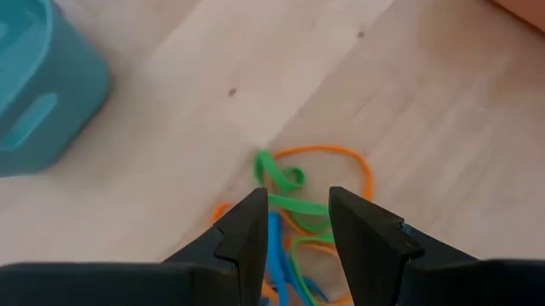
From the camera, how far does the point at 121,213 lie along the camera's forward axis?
6.51 inches

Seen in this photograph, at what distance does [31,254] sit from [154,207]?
0.076 m

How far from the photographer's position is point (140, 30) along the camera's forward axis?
0.180 meters

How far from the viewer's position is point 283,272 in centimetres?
15.5

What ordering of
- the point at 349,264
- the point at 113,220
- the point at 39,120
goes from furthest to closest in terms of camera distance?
the point at 113,220 > the point at 39,120 > the point at 349,264

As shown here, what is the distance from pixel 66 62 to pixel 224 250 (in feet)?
0.421

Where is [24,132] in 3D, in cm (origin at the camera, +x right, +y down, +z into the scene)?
(-11.8, -1.0, 13.6)

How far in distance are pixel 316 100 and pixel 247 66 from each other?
4.6 centimetres

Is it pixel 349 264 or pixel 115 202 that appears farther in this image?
pixel 115 202

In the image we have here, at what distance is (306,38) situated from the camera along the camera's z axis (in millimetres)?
175

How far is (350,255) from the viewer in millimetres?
85

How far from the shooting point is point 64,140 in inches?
6.40

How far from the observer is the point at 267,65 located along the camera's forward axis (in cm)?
17.4

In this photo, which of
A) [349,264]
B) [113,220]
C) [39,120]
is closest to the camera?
[349,264]

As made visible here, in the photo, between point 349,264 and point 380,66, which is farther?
point 380,66

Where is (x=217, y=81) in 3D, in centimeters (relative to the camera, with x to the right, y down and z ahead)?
(-3.3, -4.3, 17.4)

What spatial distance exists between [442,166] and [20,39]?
0.267m

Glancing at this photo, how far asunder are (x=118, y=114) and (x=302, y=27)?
0.123 meters

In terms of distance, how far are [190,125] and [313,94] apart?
0.074 metres

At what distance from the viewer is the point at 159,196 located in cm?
16.6

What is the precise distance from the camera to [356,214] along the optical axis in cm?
8.0

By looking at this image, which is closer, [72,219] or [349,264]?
[349,264]

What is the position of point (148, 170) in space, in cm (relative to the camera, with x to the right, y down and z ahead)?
(-7.2, 1.0, 16.8)
